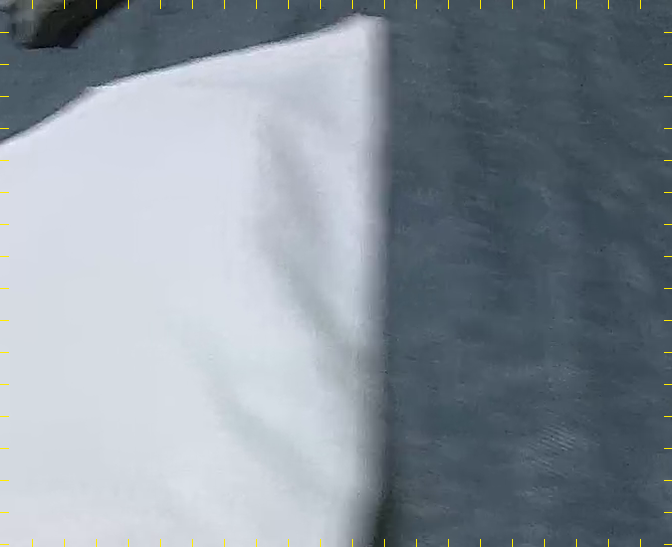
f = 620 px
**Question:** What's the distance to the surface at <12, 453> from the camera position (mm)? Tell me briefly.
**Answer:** Somewhere near 211 millimetres.

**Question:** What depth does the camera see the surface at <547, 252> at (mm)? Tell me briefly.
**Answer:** Roughly 215 millimetres from the viewpoint.

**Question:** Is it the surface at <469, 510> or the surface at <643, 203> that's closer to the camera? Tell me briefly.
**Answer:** Going with the surface at <469, 510>.

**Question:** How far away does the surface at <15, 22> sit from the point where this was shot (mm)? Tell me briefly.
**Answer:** Looks like 592 millimetres.

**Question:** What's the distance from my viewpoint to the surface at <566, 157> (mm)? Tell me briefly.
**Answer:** Estimated at 243 millimetres.

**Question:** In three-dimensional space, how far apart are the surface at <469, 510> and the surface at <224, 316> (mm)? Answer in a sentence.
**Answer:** I'd say 112 millimetres.

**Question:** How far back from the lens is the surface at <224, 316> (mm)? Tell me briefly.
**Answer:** Looks like 226 millimetres.

